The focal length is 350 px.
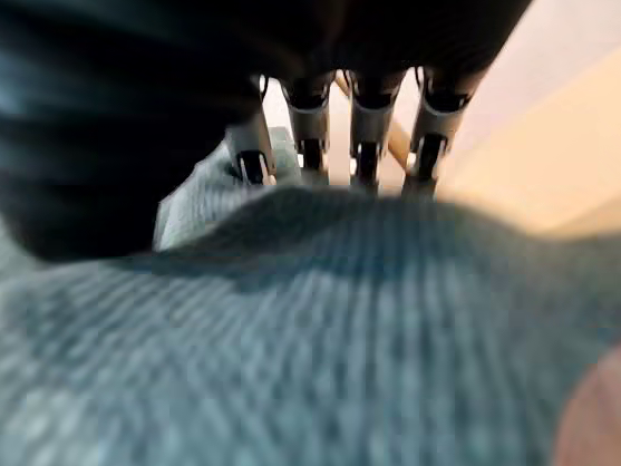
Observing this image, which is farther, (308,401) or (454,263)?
(454,263)

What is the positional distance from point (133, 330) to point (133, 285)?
1.1cm

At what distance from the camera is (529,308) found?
0.07 m

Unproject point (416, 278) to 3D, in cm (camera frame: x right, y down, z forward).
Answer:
(2.2, 1.0, 7.4)

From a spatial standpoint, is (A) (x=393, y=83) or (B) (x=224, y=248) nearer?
(B) (x=224, y=248)

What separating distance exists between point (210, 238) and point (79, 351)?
4.3 centimetres

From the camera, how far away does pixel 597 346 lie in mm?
63

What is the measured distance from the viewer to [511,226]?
92 millimetres

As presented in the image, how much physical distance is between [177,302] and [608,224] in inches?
7.55

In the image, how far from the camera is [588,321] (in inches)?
2.69

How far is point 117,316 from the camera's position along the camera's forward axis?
0.07 meters

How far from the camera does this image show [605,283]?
77mm

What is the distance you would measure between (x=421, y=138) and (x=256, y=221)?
0.08m

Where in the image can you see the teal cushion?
[289, 339]

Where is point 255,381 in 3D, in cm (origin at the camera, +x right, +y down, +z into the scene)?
(-0.9, 2.4, 5.6)

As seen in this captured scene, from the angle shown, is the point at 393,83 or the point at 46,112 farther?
the point at 393,83

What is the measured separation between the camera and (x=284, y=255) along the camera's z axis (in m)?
0.08

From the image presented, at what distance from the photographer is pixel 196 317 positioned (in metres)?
0.07
